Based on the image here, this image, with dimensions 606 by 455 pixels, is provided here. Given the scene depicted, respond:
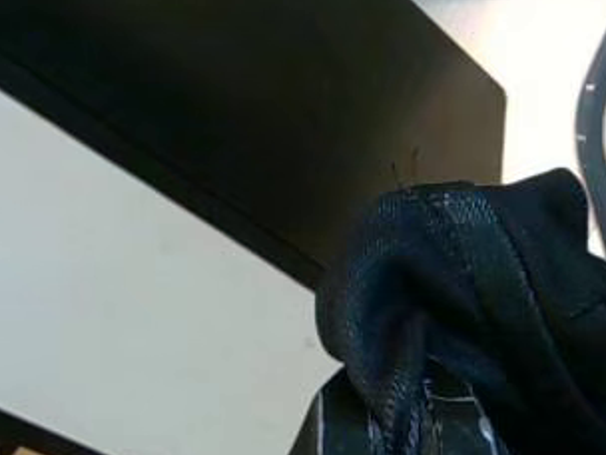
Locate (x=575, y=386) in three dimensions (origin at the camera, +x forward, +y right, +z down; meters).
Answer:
(0.107, 0.036, 0.021)

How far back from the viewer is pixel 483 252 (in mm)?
101

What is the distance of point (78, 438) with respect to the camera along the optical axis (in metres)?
1.004

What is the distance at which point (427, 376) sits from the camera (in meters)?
0.091

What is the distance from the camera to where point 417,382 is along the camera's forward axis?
0.293ft

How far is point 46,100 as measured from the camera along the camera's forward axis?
0.992 meters

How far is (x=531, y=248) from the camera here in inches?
4.11

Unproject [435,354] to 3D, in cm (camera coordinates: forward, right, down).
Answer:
(9.7, 1.6, 1.5)

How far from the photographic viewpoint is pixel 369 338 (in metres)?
0.093

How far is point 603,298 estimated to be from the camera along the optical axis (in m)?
0.107

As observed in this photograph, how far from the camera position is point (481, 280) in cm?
10.0

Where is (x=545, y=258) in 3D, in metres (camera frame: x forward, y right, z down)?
(0.105, 0.031, 0.004)
